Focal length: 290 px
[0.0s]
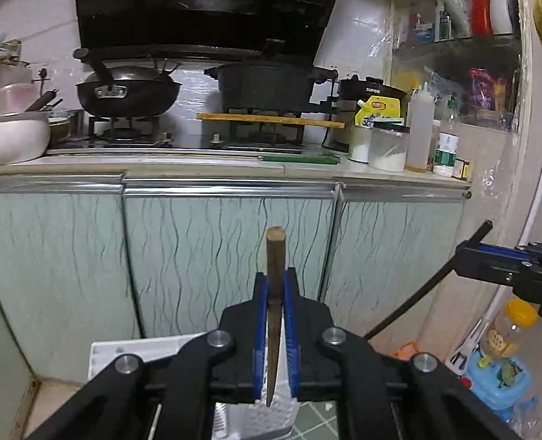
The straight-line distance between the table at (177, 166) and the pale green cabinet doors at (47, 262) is 39.8 centimeters.
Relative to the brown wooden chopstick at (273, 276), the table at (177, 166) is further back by 43.1 centimeters.
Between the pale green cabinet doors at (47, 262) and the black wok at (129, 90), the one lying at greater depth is the black wok.
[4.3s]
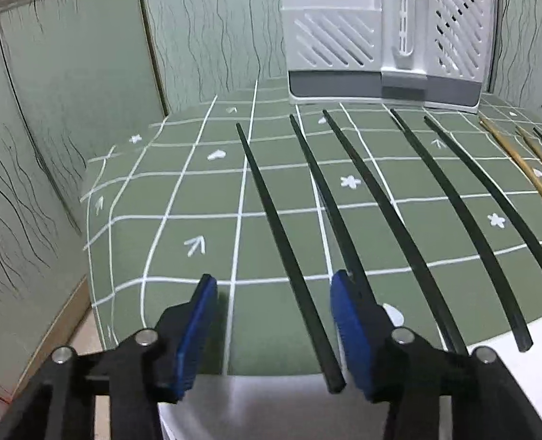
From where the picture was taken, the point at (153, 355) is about 7.0 centimeters away.
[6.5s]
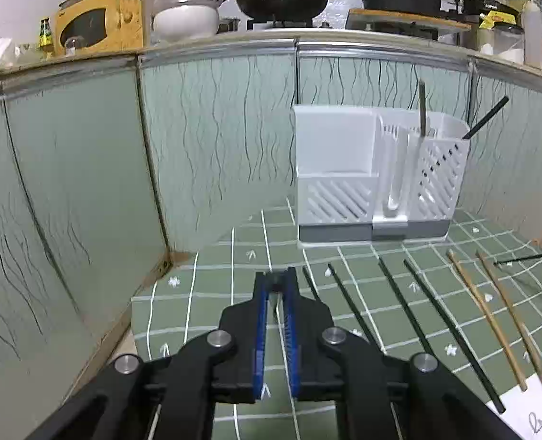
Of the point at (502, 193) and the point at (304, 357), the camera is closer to the point at (304, 357).
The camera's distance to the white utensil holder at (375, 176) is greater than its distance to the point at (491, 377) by 14.7 centimeters.
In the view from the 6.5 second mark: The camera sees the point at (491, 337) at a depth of 24.1 centimeters.
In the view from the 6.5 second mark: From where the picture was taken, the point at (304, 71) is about 63.6 centimeters away.
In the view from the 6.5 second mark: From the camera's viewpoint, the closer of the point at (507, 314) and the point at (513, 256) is the point at (507, 314).
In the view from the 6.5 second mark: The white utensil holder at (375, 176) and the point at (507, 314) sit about 25.1 centimeters from each other.
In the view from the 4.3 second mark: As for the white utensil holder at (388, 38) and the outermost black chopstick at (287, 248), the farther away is the white utensil holder.
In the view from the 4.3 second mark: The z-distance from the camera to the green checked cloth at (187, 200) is 19.4 centimeters.
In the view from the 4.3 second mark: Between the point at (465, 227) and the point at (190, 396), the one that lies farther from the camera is the point at (465, 227).
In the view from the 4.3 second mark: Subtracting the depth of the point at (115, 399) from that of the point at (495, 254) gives 8.4 centimeters.
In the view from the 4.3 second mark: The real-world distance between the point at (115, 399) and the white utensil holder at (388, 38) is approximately 34.1 centimeters.
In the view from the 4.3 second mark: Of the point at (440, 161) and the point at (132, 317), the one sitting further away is the point at (440, 161).
